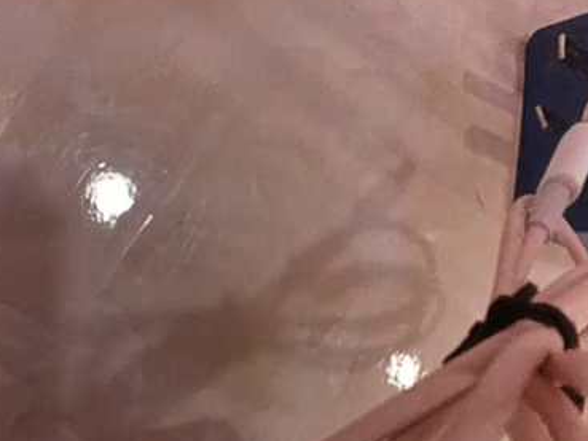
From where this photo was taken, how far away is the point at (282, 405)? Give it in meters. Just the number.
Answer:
0.116
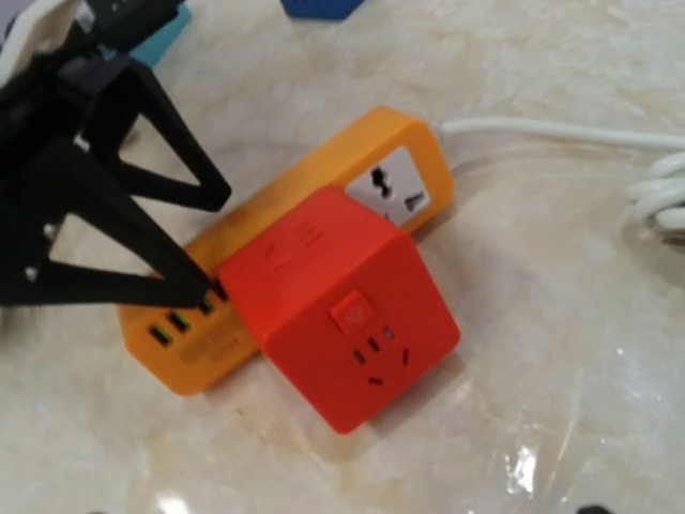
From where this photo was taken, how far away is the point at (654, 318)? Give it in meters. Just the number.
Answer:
0.195
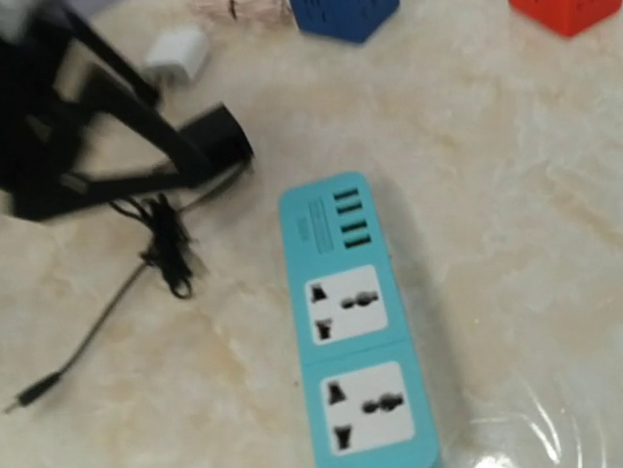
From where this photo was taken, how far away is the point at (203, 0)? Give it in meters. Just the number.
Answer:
0.521
